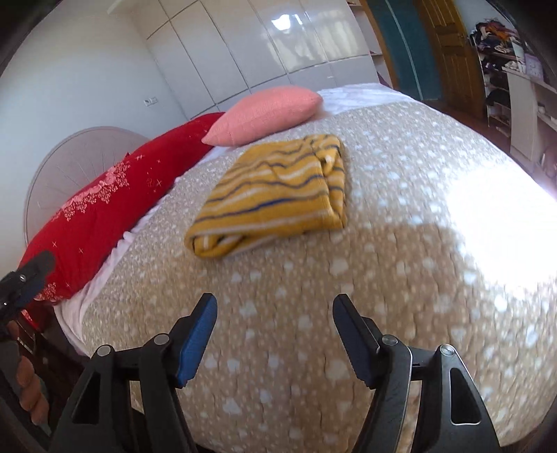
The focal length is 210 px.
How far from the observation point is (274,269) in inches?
8.64

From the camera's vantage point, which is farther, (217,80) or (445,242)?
(217,80)

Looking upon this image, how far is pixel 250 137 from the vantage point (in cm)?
64.4

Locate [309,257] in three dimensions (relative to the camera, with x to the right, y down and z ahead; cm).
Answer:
(3.5, 1.8, 21.4)

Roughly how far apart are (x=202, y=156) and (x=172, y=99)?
1784 mm

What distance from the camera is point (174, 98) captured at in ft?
6.245

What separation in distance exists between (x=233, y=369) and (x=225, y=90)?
242.6cm

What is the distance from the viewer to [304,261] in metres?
0.213

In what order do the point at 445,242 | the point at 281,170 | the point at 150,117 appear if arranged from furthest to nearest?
1. the point at 150,117
2. the point at 281,170
3. the point at 445,242

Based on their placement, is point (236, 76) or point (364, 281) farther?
point (236, 76)

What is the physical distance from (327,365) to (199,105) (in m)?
2.612

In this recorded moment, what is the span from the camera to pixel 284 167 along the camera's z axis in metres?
0.255

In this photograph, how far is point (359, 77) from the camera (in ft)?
4.843

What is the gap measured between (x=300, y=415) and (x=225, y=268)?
0.185 m

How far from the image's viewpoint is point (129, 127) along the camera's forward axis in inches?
54.66

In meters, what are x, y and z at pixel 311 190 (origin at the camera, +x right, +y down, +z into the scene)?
(0.036, -0.047, 0.201)

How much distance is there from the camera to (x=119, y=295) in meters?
0.317
